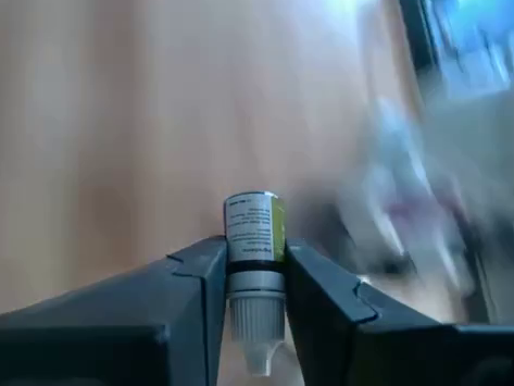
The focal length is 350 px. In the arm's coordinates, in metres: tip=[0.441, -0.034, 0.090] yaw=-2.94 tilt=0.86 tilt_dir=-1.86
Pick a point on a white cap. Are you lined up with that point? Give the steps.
White cap: pixel (252, 279)
Spot straight below the gripper: (152, 285)
Gap right in the picture ≈ -0.009 m (measured parallel to the ground, though from here the point appears right of the landing spot)
Gap up in the picture ≈ -0.010 m
Picture right, in the arm's axes = (cos(yaw), sin(yaw)) = (cos(-2.94), sin(-2.94)) = (-0.980, -0.200)
Picture up, in the arm's axes = (-sin(yaw), cos(yaw)) = (0.200, -0.980)
Move = gap right × picture right + gap up × picture up = -0.009 × (-0.980, -0.200) + (-0.010) × (0.200, -0.980) = (0.007, 0.012) m
New position = tip + move = (0.441, -0.034) + (0.007, 0.012) = (0.448, -0.022) m
Distance to move = √(0.007² + 0.012²) = 0.014 m
Lined up (within 0.02 m)? 0.014 < 0.02, so yes
